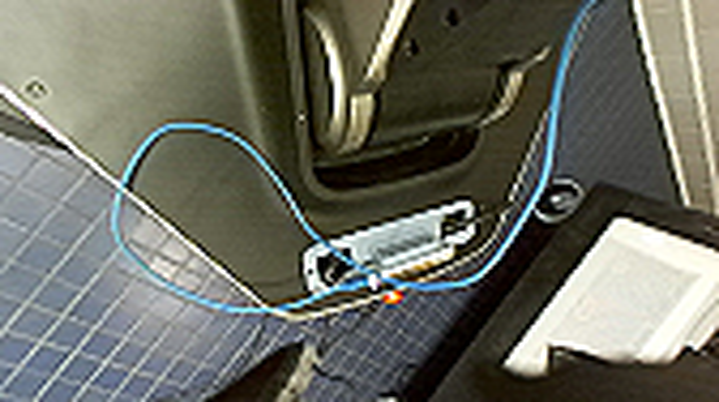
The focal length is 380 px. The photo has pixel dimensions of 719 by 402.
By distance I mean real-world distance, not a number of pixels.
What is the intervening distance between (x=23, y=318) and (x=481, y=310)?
1.06 meters

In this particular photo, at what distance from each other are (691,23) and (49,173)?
1.37 meters

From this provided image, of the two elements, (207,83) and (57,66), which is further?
(207,83)

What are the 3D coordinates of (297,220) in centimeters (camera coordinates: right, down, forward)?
(-5.4, 0.8, 36.5)

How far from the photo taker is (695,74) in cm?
102.4

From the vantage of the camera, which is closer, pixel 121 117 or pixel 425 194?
pixel 121 117

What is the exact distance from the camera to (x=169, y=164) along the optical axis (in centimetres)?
30.1

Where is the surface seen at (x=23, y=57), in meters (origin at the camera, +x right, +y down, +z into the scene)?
(-0.217, -0.101, 0.250)

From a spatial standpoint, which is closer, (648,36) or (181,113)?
(181,113)

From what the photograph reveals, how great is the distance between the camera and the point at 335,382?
3.158ft

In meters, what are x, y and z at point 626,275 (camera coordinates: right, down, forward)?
(0.562, 0.132, 0.787)

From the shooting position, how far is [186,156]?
1.001 feet

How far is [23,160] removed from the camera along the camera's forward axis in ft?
1.68

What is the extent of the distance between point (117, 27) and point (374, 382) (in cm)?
99.2

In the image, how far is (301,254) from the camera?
377 mm

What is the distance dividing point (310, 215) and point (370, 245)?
0.256 ft

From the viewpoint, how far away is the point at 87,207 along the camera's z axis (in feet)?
1.85

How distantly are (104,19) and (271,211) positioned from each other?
7.36 inches

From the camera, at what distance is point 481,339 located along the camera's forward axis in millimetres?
890

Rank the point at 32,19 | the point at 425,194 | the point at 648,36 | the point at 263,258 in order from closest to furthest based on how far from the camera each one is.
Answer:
1. the point at 32,19
2. the point at 263,258
3. the point at 425,194
4. the point at 648,36

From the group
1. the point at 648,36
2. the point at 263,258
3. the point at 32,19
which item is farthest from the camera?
the point at 648,36

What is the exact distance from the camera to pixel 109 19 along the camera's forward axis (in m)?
0.27

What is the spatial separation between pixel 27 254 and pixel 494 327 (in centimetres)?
88.8
